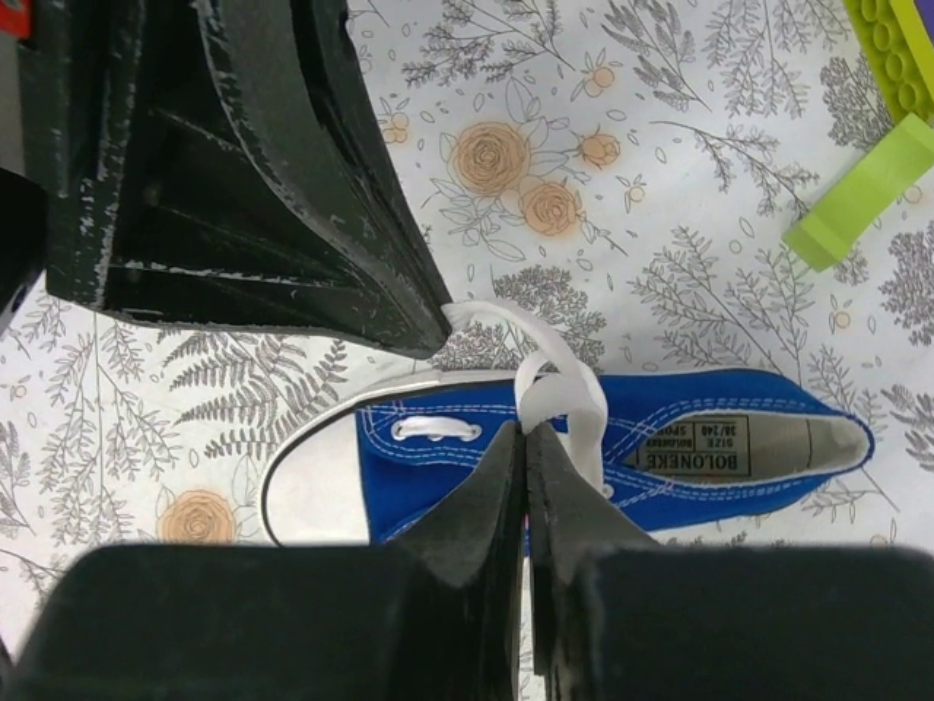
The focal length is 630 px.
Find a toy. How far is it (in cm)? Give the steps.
Pixel: (912, 146)
Edge pixels: (802, 257), (931, 128)
Size in the image = sqrt((931 - 802)**2 + (257 - 128)**2) = 182 px
Actual size ~ 8.0 cm
Distance from the camera = focal length * actual size / size in the image = 630 * 8.0 / 182 = 27.7 cm
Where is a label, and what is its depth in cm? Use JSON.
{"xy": [693, 451], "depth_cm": 28.5}
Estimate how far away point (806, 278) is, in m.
0.308
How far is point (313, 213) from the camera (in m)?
0.111
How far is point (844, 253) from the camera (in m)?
0.283
